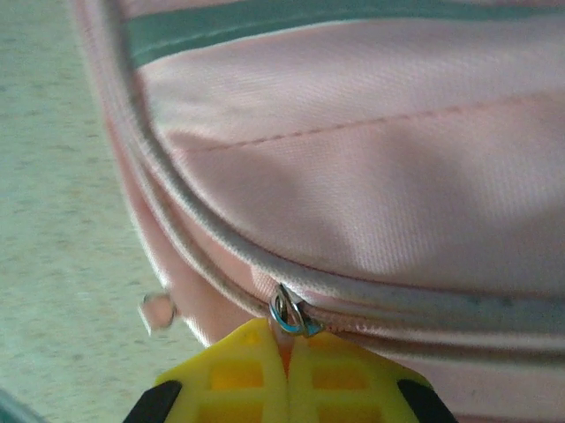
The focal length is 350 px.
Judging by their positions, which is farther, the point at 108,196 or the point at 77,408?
the point at 77,408

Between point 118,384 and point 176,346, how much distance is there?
0.05 m

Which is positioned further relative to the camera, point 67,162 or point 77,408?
point 77,408

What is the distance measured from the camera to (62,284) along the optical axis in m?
0.22

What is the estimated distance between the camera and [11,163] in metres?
0.21

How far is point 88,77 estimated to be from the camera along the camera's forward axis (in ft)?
0.64

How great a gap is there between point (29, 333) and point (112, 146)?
0.480ft

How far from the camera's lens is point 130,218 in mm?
203

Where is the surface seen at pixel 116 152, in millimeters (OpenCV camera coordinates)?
(-94, -36, 193)

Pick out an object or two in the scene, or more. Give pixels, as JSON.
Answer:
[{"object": "grey-green band", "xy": [310, 19]}, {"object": "small metal ring", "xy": [286, 314]}]

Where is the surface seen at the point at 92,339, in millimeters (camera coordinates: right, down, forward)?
(-125, 81, 223)

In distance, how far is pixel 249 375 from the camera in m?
0.07

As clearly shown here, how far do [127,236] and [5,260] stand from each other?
0.09 metres

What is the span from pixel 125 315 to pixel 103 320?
0.056ft

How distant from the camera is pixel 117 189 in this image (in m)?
0.20

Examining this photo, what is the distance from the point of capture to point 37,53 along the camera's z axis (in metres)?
0.20

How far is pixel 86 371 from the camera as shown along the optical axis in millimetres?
228
